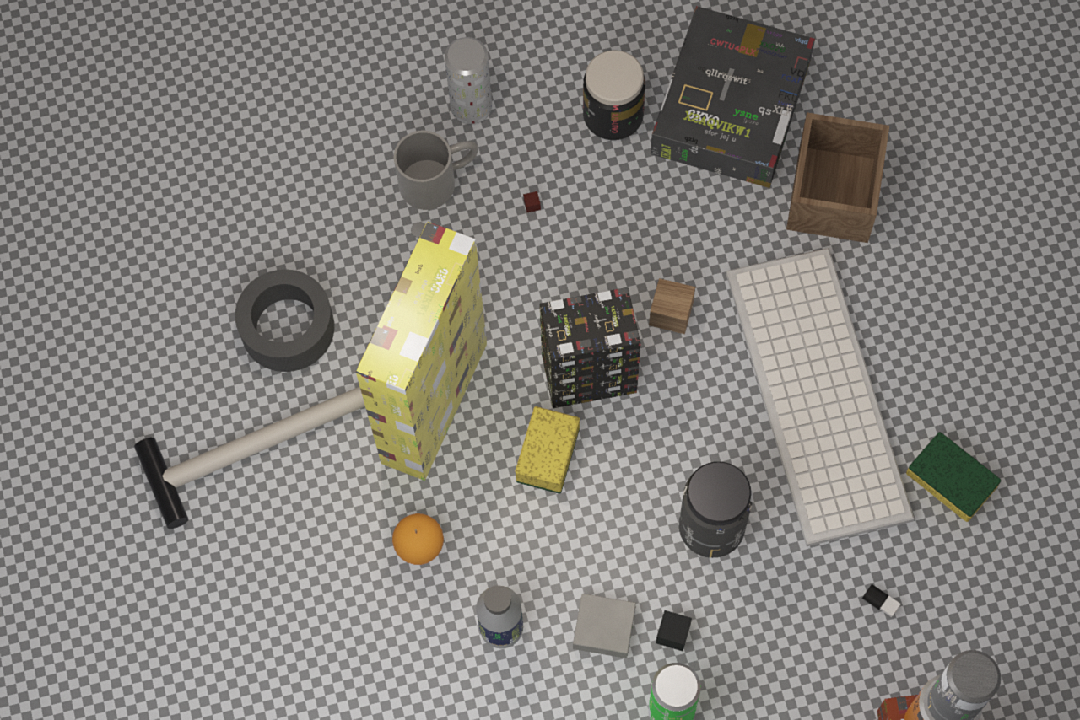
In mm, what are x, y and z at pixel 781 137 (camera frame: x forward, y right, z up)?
(2589, 298, 274)

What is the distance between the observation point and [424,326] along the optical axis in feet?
7.322

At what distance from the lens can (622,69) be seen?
257.1 centimetres

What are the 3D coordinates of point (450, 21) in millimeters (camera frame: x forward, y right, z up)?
(2720, -116, 439)

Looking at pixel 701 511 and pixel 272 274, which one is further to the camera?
pixel 272 274

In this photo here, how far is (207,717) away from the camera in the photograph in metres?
2.395

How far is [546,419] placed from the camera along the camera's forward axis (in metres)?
2.477

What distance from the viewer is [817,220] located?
8.413ft

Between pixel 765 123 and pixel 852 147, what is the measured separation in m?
0.116

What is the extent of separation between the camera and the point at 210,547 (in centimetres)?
246.8

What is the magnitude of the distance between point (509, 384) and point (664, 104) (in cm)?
40.3

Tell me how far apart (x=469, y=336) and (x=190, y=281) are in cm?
39.1

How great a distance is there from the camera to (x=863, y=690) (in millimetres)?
2394

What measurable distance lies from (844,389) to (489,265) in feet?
1.508

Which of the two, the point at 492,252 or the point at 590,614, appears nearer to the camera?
the point at 590,614

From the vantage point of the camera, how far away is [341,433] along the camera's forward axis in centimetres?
251.7

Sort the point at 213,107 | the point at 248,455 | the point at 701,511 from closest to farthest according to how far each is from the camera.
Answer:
the point at 701,511 < the point at 248,455 < the point at 213,107
